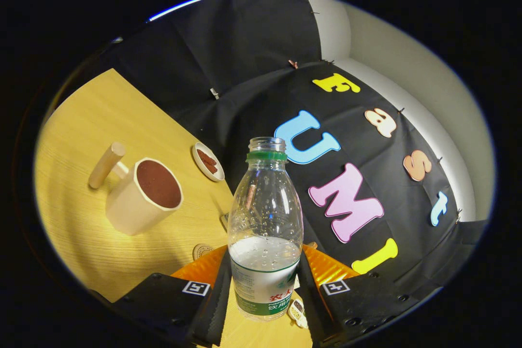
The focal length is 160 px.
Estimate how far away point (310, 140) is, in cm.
83.5
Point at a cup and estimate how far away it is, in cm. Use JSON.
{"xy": [144, 195], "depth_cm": 13.3}
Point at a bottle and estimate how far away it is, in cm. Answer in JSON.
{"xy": [265, 227], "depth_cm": 10.0}
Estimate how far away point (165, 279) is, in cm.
6.2
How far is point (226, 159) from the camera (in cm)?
91.7
